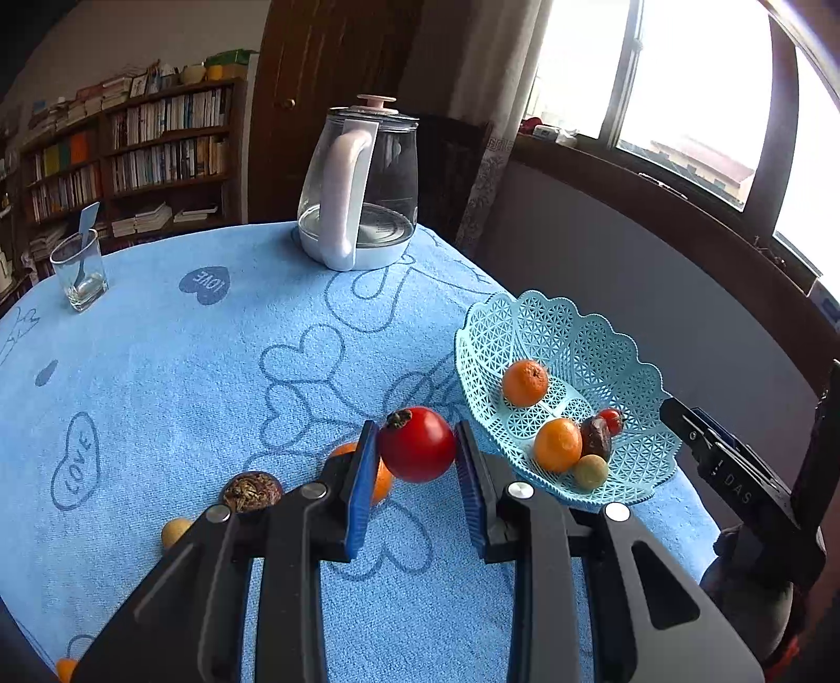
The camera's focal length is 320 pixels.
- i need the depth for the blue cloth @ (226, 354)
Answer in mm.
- 233 millimetres.
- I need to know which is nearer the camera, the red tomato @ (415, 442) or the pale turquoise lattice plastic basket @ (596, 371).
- The red tomato.
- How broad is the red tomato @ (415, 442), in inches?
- 1.1 inches.
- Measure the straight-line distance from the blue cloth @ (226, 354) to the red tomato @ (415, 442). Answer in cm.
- 20.0 centimetres.
